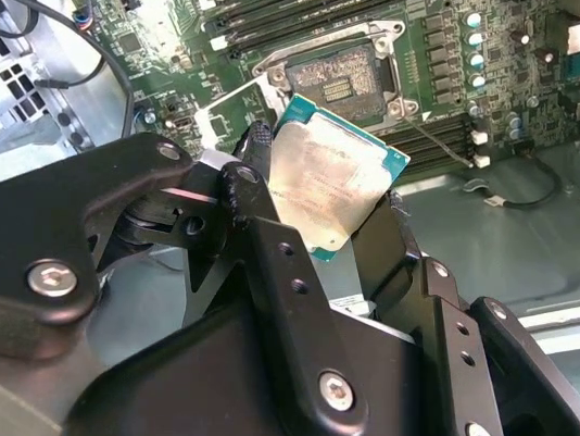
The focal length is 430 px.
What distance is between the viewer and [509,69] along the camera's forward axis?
0.282 meters

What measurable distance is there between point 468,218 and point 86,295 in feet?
0.919

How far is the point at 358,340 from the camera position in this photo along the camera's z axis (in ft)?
0.276

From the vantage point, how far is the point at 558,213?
0.884 feet

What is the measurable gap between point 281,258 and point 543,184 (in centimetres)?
27.4

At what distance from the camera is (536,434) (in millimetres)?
88

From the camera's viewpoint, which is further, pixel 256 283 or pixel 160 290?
pixel 160 290

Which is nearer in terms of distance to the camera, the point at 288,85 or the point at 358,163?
the point at 358,163

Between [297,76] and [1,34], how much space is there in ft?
0.615

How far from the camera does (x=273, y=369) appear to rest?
0.219 feet

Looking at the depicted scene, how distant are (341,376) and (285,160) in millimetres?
86

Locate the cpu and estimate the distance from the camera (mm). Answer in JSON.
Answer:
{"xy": [328, 181], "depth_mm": 143}

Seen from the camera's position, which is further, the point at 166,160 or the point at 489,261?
the point at 489,261

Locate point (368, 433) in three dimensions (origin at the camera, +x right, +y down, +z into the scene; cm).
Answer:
(1.2, 3.3, 6.7)

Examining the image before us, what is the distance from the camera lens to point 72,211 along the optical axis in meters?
0.073

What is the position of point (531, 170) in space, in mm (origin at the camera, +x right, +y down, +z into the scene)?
(174, -34, 306)

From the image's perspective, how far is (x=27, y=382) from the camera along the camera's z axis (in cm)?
5.6

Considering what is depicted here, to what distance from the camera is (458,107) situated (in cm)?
29.9
